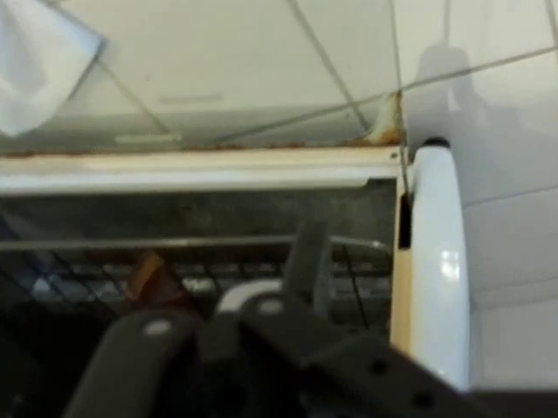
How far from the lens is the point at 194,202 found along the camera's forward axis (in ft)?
1.314

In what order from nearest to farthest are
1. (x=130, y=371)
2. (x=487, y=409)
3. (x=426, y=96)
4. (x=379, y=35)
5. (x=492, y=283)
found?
(x=487, y=409) < (x=130, y=371) < (x=379, y=35) < (x=426, y=96) < (x=492, y=283)

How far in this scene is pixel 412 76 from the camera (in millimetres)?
331

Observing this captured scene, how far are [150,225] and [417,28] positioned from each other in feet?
0.720

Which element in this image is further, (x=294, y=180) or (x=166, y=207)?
(x=166, y=207)

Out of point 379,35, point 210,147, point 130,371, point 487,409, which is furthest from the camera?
point 210,147

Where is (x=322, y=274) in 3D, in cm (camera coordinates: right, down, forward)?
(0.9, 1.3, 13.1)

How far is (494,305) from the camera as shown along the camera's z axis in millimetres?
539

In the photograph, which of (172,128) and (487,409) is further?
(172,128)

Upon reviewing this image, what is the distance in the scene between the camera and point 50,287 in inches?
16.95

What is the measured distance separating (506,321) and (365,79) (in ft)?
0.933

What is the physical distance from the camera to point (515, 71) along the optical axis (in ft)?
1.044

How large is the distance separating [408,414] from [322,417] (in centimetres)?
1.9

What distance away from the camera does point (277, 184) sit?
0.359 m

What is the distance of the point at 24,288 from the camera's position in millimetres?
431

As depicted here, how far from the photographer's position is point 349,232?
39.7cm

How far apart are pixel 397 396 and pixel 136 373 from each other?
41 mm

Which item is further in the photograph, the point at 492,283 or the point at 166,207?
the point at 492,283

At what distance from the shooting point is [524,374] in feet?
1.614

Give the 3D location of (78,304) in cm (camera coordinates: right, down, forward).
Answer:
(-12.8, 6.2, 44.6)

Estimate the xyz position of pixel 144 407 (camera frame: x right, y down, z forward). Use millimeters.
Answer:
(-18, 28, 95)

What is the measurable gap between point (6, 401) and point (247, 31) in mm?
303

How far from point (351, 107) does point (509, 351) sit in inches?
10.75
